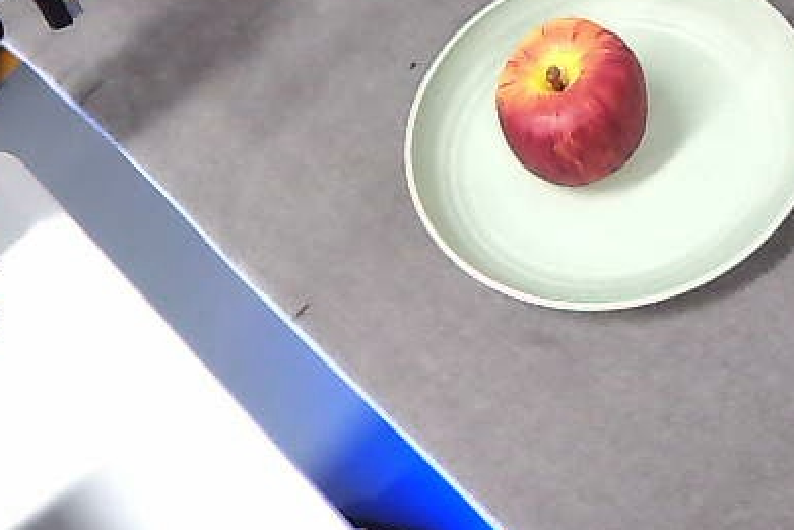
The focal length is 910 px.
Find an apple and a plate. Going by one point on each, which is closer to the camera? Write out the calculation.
Apple: at (573, 100), depth: about 40.9 cm
Plate: at (707, 169), depth: about 45.6 cm
Compare the depths: 40.9 < 45.6
Closer: apple
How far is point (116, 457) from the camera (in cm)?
49.0
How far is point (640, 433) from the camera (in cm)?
42.7
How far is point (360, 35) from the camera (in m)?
0.544
